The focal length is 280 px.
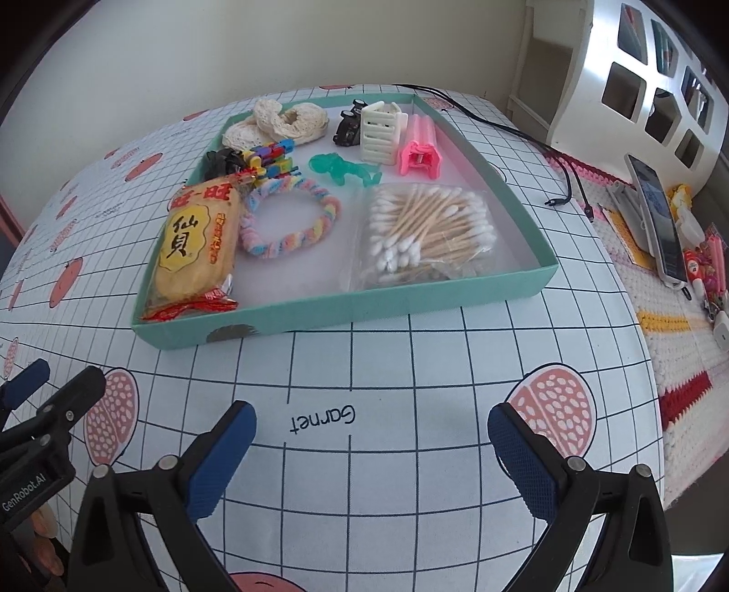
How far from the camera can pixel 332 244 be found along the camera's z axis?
0.533 feet

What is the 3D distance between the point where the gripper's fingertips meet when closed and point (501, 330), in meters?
0.077

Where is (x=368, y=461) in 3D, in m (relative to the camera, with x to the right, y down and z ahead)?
(0.000, 0.060, 0.109)

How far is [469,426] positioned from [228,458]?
0.100 meters

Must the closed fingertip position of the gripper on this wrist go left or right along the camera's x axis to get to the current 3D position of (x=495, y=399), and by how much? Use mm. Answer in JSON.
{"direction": "right", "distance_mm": 59}

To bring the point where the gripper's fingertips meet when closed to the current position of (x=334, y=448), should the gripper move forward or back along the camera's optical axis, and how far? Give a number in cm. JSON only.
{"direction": "back", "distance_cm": 1.8}

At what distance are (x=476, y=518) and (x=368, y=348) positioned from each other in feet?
0.315

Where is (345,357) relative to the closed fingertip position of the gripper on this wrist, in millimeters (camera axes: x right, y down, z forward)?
(-13, -19, 3)

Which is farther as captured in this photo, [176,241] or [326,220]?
[326,220]

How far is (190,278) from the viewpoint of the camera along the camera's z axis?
0.343ft

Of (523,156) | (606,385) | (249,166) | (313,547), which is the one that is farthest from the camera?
(523,156)

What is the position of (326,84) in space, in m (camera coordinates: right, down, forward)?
(-0.086, -0.478, 0.412)

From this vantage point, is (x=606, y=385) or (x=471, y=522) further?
(x=606, y=385)

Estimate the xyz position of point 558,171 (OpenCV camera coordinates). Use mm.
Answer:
(218, -172, 235)

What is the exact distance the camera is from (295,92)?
353 millimetres

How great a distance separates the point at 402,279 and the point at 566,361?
0.342ft

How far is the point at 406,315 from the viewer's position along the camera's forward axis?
5.62 inches

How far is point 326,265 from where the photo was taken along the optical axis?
6.09 inches

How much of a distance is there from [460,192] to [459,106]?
0.278 metres

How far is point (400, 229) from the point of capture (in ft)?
0.446

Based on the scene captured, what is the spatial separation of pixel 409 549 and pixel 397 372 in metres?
0.083

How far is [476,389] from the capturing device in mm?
124

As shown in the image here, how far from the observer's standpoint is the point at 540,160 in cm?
24.0

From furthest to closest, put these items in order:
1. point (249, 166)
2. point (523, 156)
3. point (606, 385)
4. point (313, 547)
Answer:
point (523, 156)
point (249, 166)
point (606, 385)
point (313, 547)

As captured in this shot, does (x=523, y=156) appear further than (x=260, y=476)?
Yes

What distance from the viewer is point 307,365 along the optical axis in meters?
0.130

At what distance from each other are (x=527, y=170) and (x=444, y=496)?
0.292m
